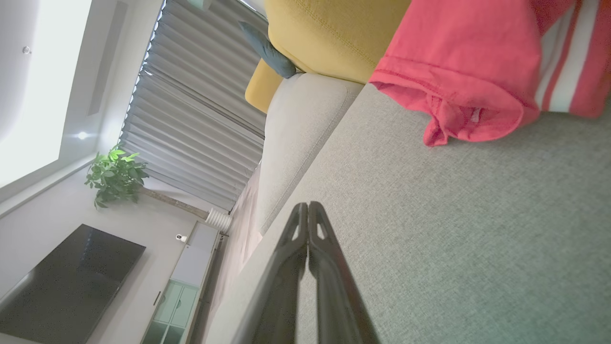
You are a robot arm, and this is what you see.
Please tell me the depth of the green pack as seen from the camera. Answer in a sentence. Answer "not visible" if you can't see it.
not visible

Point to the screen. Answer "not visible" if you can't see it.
<67, 282>

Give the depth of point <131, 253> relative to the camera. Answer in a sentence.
Point <131, 253> is at a depth of 8.6 ft.

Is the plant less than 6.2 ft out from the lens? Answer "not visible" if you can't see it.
nope

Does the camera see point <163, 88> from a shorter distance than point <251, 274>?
nope

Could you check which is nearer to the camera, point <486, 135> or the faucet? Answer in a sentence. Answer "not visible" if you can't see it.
not visible

